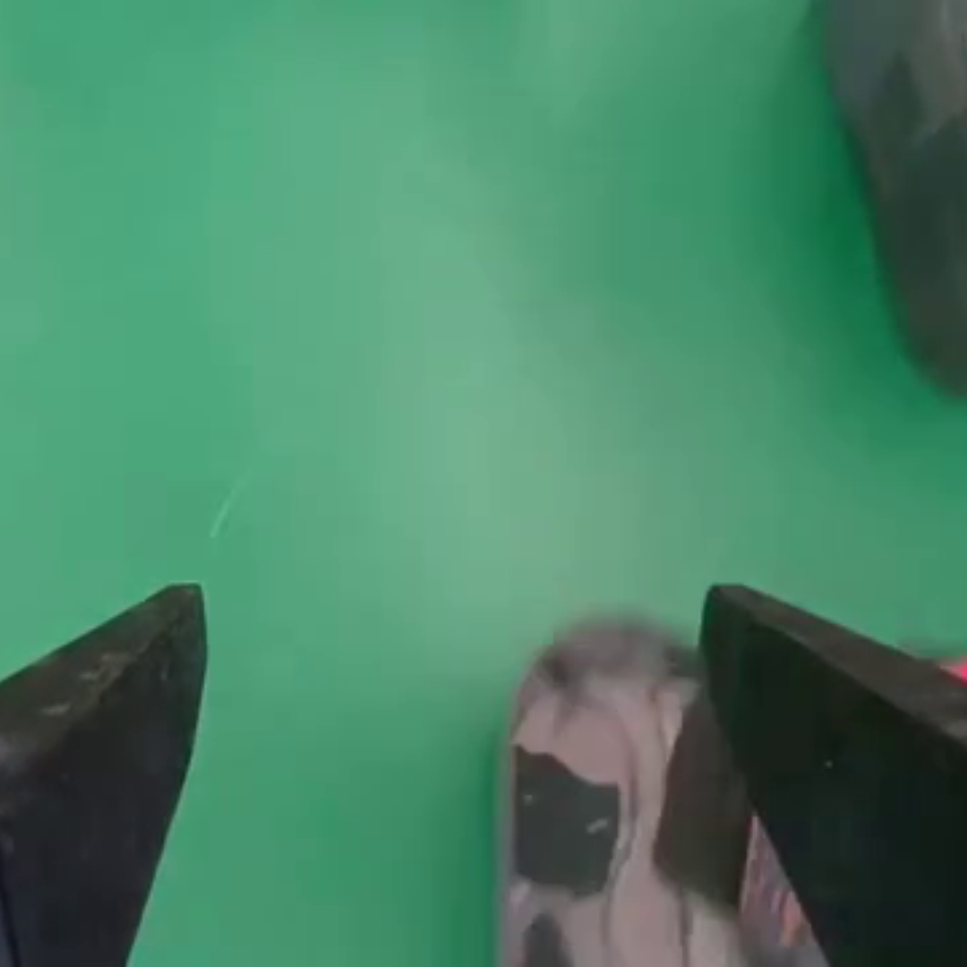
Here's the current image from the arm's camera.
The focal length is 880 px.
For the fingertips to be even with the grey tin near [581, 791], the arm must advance 9.9 cm.
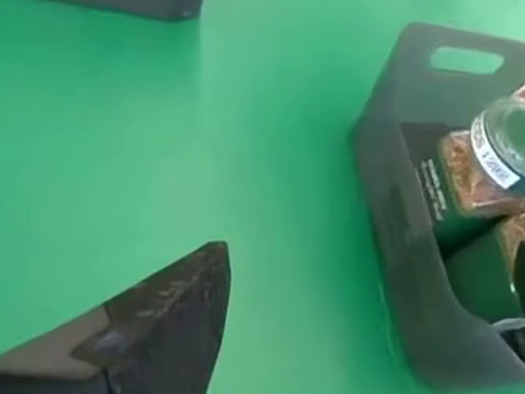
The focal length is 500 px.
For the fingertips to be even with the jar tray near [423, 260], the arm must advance 12.8 cm.
